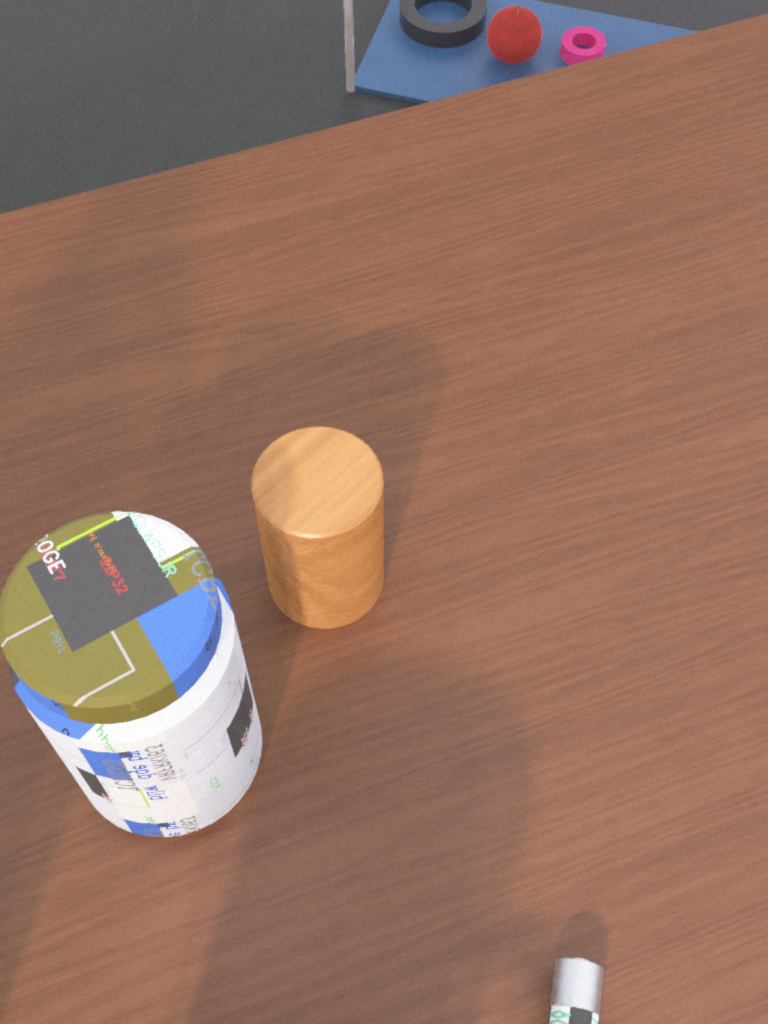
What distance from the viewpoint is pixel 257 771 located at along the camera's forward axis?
0.397 metres

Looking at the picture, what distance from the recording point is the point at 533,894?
37.7 cm

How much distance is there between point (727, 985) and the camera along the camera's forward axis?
0.363m

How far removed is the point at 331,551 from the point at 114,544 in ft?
0.268

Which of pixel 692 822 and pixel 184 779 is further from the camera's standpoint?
pixel 692 822

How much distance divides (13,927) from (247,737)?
3.70 inches

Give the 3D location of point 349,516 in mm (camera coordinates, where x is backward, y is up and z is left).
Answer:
(-370, -1, 11)

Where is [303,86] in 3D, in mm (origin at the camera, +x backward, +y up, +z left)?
(-1567, 549, 104)

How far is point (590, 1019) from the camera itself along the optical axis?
34.6 cm

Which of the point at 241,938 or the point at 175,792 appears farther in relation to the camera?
the point at 241,938

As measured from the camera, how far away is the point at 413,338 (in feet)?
1.603

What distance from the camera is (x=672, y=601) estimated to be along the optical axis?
428mm

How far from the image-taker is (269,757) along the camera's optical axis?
399 mm

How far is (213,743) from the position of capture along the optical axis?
0.337 metres

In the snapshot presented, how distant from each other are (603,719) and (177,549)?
0.168m

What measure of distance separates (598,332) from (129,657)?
0.873 ft

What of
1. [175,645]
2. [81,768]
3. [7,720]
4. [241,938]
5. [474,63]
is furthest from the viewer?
[474,63]
